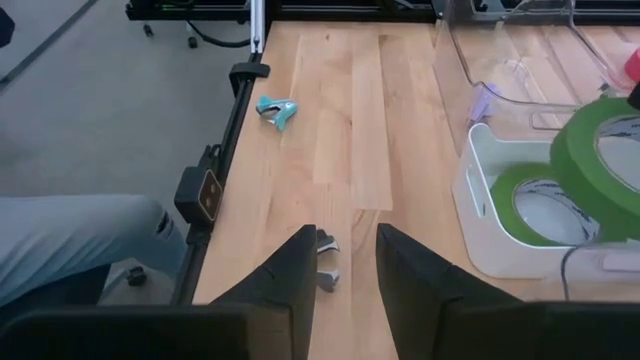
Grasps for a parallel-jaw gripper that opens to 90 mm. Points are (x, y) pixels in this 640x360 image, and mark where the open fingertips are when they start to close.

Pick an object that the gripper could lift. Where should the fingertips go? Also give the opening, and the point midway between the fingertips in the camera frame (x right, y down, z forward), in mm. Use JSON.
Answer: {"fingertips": [[312, 283], [349, 285]], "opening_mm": 35, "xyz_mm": [13, 96, 308]}

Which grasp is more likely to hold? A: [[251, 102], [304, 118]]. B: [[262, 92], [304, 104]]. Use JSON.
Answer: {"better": "A", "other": "slips"}

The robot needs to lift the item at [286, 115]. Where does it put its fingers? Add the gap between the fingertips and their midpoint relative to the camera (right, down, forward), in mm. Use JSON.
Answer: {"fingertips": [[251, 115], [304, 108]], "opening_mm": 75, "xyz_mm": [-55, -99, 455]}

